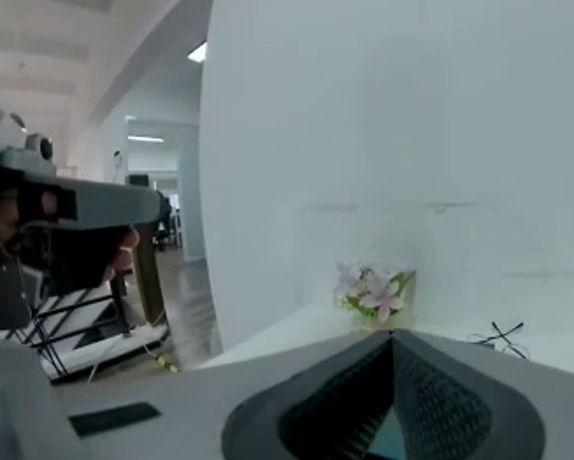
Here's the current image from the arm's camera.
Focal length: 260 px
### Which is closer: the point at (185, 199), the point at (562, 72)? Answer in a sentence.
Of the point at (185, 199) and the point at (562, 72), the shallower in depth is the point at (562, 72).

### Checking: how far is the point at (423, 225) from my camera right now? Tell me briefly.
The camera depth at the point at (423, 225) is 536 millimeters.

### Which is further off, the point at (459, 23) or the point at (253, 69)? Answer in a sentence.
In terms of distance to the camera, between the point at (459, 23) and the point at (253, 69) the larger belongs to the point at (253, 69).

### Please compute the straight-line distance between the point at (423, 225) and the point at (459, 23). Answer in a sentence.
The direct distance between the point at (423, 225) and the point at (459, 23) works out to 477 millimeters.

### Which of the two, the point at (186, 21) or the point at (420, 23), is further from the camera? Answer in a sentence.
From the camera's viewpoint, the farther of the point at (186, 21) and the point at (420, 23) is the point at (186, 21).

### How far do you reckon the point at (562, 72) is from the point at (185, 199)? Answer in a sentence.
The vector from the point at (562, 72) to the point at (185, 199) has a length of 4994 millimeters.

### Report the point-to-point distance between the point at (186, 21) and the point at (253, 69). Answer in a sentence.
A string stretched from the point at (186, 21) to the point at (253, 69) would measure 969 millimeters.

